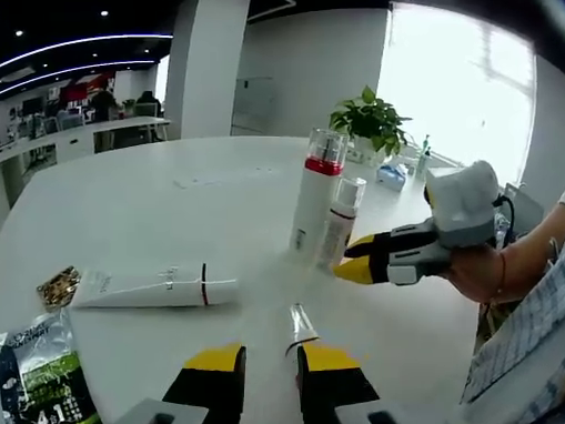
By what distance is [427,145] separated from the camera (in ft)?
3.61

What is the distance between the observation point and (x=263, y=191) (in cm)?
49.8

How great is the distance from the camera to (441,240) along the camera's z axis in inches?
7.31

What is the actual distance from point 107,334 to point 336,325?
22.1 centimetres

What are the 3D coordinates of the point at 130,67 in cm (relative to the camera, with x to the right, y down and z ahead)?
(-329.9, -341.6, 368.5)

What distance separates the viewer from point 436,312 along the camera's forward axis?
0.24 m

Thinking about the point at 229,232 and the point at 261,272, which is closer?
the point at 261,272

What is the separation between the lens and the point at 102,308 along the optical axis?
6.52 inches

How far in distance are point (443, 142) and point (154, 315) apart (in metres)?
2.49

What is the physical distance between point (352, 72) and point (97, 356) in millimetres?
2848

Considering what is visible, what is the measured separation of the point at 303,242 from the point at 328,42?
115.62 inches

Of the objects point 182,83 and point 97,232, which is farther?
point 182,83

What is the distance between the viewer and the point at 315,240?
0.937 feet

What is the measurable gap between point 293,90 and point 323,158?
2907mm

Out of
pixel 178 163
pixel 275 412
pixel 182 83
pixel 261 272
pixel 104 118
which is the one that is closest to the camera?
pixel 275 412

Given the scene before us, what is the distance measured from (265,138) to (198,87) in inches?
68.04

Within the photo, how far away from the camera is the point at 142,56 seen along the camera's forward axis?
3.75 metres

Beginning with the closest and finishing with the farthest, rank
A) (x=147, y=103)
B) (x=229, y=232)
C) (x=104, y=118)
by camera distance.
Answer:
(x=229, y=232) < (x=104, y=118) < (x=147, y=103)

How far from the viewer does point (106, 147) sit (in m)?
2.37

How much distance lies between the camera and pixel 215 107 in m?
2.60

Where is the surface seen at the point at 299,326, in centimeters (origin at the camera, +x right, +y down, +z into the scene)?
(1.7, 10.7, 20.0)

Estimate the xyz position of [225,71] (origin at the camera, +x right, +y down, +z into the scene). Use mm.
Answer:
(-655, -1746, 2441)

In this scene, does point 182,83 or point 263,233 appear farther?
point 182,83
